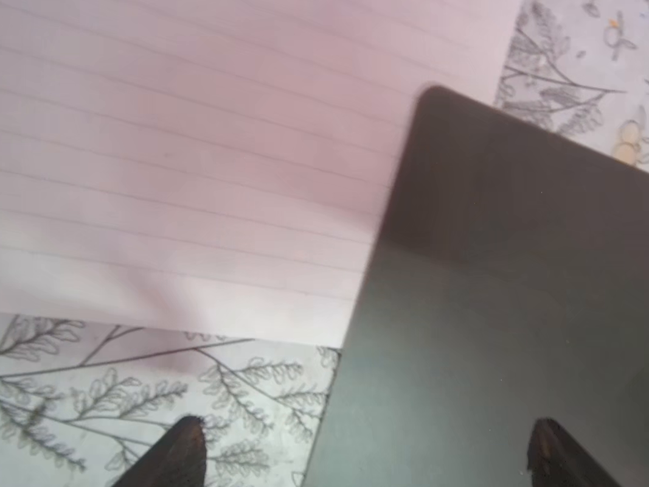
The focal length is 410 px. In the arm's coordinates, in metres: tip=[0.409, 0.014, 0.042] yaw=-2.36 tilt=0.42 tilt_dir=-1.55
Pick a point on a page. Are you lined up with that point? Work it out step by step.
Page: at (133, 25)
Going straight down, the gripper lands at: (349, 367)
Gap right in the picture: about -0.048 m
Gap up in the picture: about 0.085 m
Picture right, in the arm's axes = (cos(yaw), sin(yaw)) = (cos(-2.36), sin(-2.36)) = (-0.710, -0.704)
Picture up, in the arm's axes = (-sin(yaw), cos(yaw)) = (0.704, -0.710)
Move = gap right * picture right + gap up * picture up = -0.048 * (-0.710, -0.704) + 0.085 * (0.704, -0.710) = (0.094, -0.027) m
New position = tip + move = (0.409, 0.014) + (0.094, -0.027) = (0.503, -0.013) m
Length of the move = sqrt(0.094^2 + (-0.027)^2) = 0.098 m
Lined up (within 0.02 m)? 0.098 >= 0.02, so no
